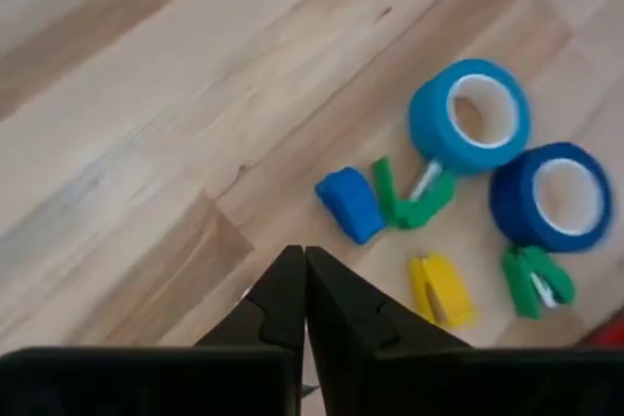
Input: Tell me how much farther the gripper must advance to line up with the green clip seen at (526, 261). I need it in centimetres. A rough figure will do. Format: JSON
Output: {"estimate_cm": 10}
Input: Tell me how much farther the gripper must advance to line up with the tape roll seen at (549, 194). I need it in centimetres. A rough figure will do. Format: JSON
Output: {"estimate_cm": 12}
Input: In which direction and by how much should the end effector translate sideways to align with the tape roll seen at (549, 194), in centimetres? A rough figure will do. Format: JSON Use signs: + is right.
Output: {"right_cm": 15}
